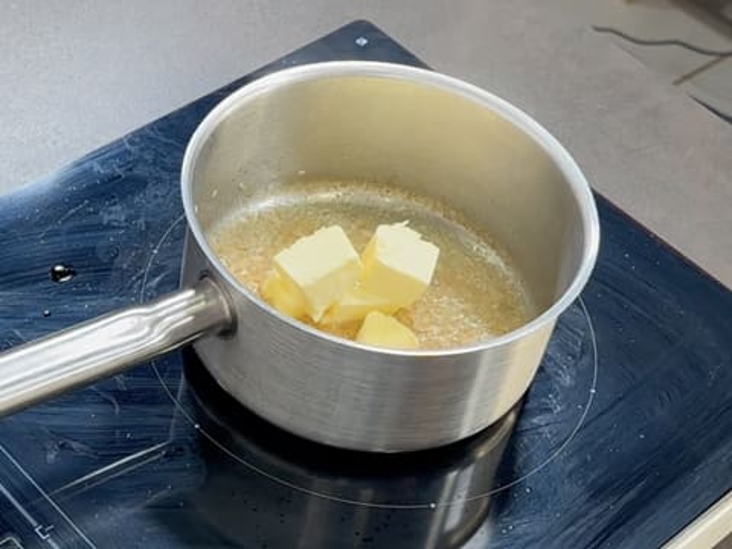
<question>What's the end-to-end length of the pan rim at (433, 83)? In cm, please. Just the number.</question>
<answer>16.3</answer>
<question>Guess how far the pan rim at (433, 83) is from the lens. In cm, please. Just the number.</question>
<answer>80.7</answer>
